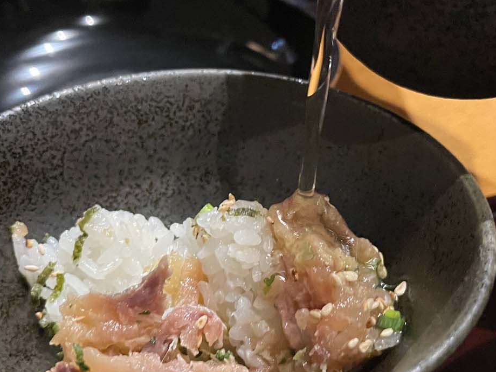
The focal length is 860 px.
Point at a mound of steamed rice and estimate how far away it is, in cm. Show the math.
Location: (143, 252)
Edge pixels: (15, 249), (399, 337)
Size in pixels = √((399 − 15)² + (337 − 249)²) = 394 px
Actual size ≈ 9.7 cm
Distance from the camera = focal length × actual size / size in pixels = 860 × 9.7 / 394 = 21.2 cm
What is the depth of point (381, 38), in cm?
20.5
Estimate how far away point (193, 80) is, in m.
0.23
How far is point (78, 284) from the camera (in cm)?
21.1
